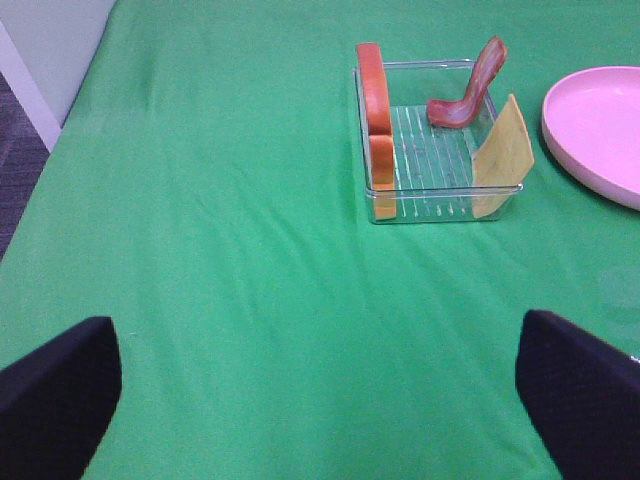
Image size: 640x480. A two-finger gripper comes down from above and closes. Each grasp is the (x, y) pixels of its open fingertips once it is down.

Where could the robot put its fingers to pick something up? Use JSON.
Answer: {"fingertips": [[354, 126], [400, 130]]}

